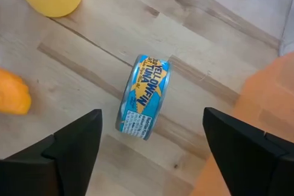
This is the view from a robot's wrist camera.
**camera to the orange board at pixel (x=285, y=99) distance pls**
26.1 centimetres

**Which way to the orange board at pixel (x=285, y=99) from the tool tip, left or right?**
right

